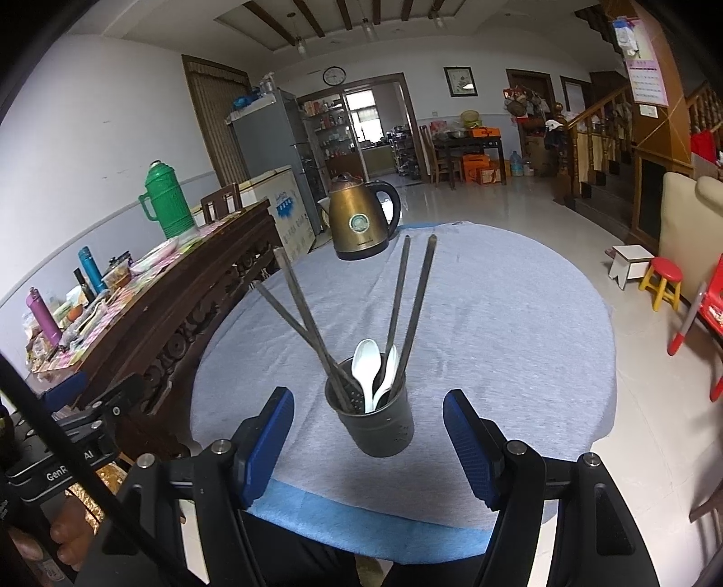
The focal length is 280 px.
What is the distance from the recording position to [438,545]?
19.0 centimetres

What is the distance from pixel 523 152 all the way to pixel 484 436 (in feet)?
17.29

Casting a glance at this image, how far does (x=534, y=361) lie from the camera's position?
1.100 ft

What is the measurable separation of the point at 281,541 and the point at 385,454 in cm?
19.3

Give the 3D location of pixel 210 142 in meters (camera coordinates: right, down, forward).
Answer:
(-1.504, -1.705, 1.953)

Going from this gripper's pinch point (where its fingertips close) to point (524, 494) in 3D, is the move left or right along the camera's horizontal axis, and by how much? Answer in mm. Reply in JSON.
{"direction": "right", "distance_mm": 40}

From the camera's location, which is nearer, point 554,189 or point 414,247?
point 414,247

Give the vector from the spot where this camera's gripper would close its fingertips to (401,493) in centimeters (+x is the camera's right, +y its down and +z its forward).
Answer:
(3.6, 14.6, 11.8)

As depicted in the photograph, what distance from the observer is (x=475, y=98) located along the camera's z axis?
10.461ft

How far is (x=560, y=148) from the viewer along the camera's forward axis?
204.5 cm

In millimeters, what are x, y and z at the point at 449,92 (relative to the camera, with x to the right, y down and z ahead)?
(1335, -3646, 3199)

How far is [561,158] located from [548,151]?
4.679ft

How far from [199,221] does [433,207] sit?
8.095ft

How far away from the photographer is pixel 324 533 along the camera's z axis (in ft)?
0.73

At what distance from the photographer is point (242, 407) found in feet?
1.33

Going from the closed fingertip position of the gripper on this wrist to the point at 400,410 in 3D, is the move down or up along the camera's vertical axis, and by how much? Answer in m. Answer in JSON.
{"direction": "down", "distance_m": 0.051}

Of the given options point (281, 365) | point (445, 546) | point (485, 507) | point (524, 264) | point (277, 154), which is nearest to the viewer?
point (445, 546)

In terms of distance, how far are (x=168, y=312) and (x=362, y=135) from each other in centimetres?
483.3

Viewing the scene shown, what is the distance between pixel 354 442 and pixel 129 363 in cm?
43.4

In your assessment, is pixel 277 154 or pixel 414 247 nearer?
pixel 414 247

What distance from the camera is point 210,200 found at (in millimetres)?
1368

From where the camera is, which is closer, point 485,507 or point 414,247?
point 485,507

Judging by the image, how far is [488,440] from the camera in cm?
7.7

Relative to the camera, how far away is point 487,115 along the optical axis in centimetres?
332.5

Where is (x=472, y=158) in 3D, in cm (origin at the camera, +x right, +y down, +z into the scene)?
(159.9, -241.1, 343.6)

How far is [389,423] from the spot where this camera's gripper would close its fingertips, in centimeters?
14.1

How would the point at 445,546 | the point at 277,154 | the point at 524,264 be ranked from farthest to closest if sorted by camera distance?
the point at 277,154 → the point at 524,264 → the point at 445,546
